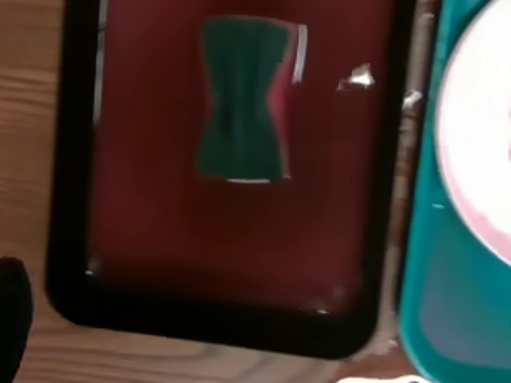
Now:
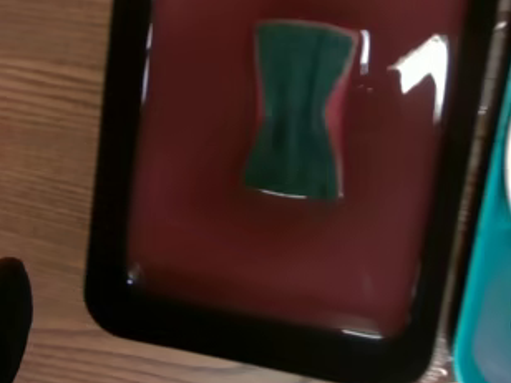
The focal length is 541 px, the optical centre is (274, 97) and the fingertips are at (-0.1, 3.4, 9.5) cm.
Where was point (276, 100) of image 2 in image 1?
[222, 90]
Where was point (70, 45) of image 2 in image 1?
[25, 49]
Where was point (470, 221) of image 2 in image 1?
[407, 197]
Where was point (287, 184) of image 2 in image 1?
[236, 169]
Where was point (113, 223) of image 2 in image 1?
[72, 217]
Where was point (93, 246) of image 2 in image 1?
[52, 243]
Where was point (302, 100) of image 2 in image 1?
[246, 89]
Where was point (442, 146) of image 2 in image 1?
[376, 126]
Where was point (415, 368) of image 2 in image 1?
[363, 336]
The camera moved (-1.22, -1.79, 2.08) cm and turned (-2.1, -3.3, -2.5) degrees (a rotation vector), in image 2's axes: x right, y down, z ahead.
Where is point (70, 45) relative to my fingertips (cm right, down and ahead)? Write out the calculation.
Match in image 1: (25, 49)
Lens distortion: small
Corrected for the turn = (25, 49) rotated by (2.1, 3.3, 2.5) degrees = (64, 20)
Parallax in y = 20 - 45 = -25 px
Pixels from centre = 20 - 97 = -77 px
Depth = (focal length * move down - pixels from centre * move ahead) / parallax = (541 * (-1.79) - (-77) * 2.08) / (-25) = (-968.39 - (-160.16)) / (-25) = -808.23 / (-25) = 32.3 cm
Right of the camera = (x - centre x) * depth / focal length = (70 - 274) * 32.3 / 541 = -12.2 cm
Down from the camera = (y - centre y) * depth / focal length = (45 - 97) * 32.3 / 541 = -3.1 cm
Offset = (right, down, depth) - fingertips = (-12.2, -3.1, 32.3) - (-0.1, 3.4, 9.5) = (-12.1, -6.5, 22.8) cm
Is that point where the fingertips would close? no
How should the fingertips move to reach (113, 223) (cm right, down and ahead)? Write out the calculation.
Match in image 1: (72, 217)
Lens distortion: small
Corrected for the turn = (72, 217) rotated by (2.1, 3.3, 2.5) degrees = (104, 186)
Parallax in y = 186 - 223 = -37 px
Pixels from centre = 186 - 97 = 89 px
Depth = (focal length * move down - pixels from centre * move ahead) / parallax = (541 * (-1.79) - 89 * 2.08) / (-37) = (-968.39 - 185.12) / (-37) = -1153.51 / (-37) = 31.2 cm
Right of the camera = (x - centre x) * depth / focal length = (113 - 274) * 31.2 / 541 = -9.3 cm
Down from the camera = (y - centre y) * depth / focal length = (223 - 97) * 31.2 / 541 = 7.3 cm
Offset = (right, down, depth) - fingertips = (-9.3, 7.3, 31.2) - (-0.1, 3.4, 9.5) = (-9.2, 3.9, 21.7) cm
Is that point where the fingertips would close? no
